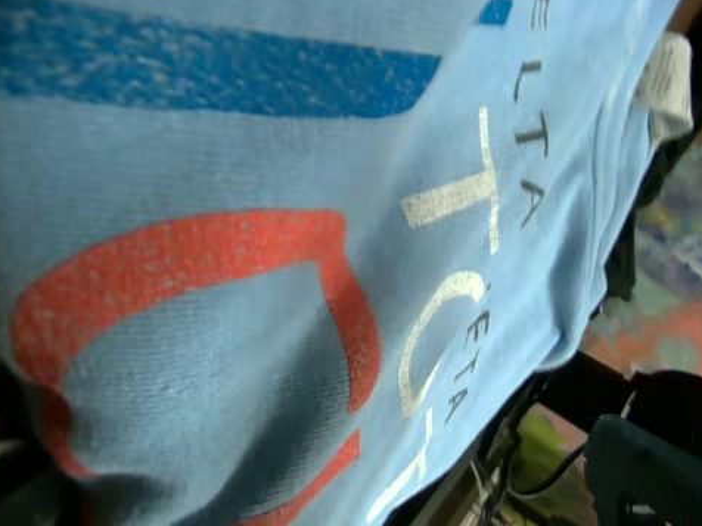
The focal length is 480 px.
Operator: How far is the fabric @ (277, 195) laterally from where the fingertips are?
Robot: Left: 13 mm
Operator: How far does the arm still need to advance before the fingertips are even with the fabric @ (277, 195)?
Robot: 6 mm
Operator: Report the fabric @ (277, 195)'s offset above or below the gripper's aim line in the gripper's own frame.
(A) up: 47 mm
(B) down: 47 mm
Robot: A
